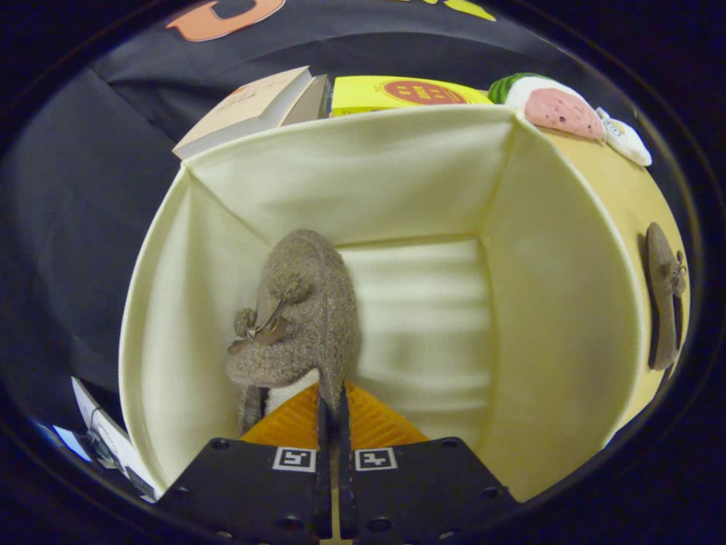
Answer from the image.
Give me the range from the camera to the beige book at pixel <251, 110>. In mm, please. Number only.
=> 213
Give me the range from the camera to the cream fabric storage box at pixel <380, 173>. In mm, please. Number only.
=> 127
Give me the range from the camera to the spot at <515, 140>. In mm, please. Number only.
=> 92
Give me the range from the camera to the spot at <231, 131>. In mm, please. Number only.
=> 216
